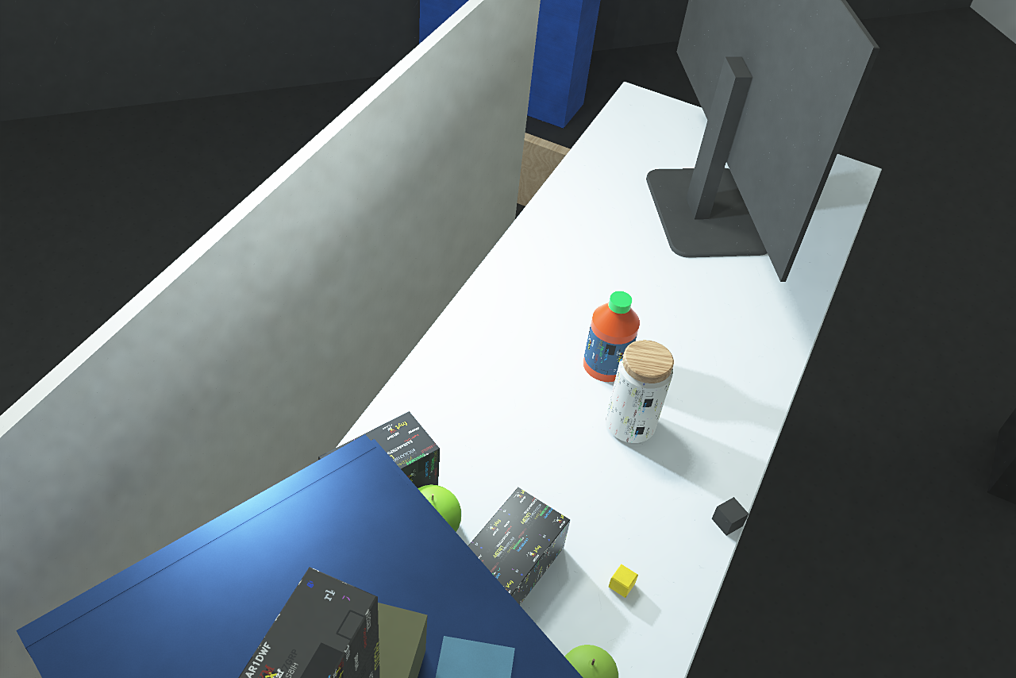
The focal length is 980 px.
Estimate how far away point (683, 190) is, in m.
1.676
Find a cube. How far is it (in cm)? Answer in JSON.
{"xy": [623, 580], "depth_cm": 114.6}
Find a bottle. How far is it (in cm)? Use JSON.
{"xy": [609, 337], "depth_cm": 131.7}
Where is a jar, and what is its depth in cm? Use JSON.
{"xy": [640, 391], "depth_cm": 122.9}
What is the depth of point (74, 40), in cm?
303.0
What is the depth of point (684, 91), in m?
3.584
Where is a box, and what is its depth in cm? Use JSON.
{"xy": [521, 542], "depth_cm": 112.3}
